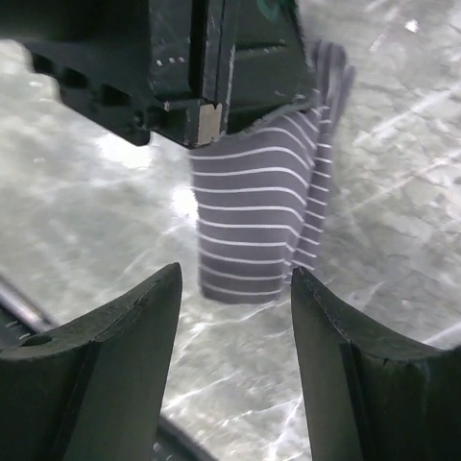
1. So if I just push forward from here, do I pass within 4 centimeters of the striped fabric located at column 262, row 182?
Yes
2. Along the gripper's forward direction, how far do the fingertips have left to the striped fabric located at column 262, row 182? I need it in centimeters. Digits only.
2.8
